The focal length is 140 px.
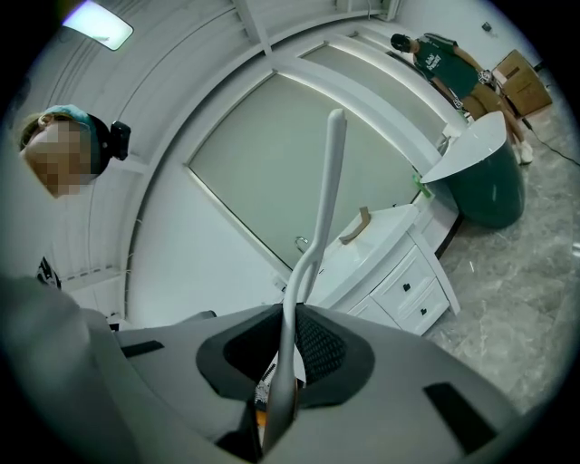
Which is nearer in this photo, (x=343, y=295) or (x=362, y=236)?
(x=343, y=295)

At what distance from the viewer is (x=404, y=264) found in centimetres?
44.7

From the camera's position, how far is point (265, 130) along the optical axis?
1.095 meters

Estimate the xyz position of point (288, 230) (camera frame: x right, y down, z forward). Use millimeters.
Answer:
(-19, -20, 1164)

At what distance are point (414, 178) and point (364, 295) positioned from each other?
44.47 inches

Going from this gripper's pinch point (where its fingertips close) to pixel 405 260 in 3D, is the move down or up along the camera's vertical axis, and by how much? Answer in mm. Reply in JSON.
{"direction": "down", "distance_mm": 57}

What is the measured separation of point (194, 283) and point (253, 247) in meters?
0.742

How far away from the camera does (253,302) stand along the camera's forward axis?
1036mm

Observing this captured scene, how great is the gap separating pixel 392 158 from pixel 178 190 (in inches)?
80.43

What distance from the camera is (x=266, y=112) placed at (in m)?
1.074

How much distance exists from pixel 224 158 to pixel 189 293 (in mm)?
1389

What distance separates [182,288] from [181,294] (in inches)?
3.10

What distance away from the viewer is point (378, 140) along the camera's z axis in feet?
3.233

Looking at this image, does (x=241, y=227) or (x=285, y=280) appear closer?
(x=285, y=280)

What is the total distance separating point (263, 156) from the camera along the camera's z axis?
1.124 metres

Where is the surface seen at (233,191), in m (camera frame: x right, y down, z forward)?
(-0.533, -0.384, 1.188)

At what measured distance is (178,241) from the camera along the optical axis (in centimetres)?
110.3

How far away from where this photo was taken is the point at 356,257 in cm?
62.1

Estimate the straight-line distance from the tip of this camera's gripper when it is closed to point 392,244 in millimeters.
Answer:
497

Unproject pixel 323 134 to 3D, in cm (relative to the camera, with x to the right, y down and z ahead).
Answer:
(28.4, -87.0, 104.2)

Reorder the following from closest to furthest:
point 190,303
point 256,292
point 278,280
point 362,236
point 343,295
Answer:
point 343,295
point 362,236
point 278,280
point 256,292
point 190,303

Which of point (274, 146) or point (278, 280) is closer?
point (278, 280)

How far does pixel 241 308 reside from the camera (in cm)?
105.6

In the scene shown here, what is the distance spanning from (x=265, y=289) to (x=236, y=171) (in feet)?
3.506

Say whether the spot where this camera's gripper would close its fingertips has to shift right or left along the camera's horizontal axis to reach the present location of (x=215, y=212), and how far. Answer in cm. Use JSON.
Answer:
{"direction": "left", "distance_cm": 61.2}

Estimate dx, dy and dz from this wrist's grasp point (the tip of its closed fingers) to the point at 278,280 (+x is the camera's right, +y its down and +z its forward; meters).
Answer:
(-0.077, 0.277, 0.811)

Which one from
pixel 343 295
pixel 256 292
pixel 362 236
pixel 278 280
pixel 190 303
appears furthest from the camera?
pixel 190 303
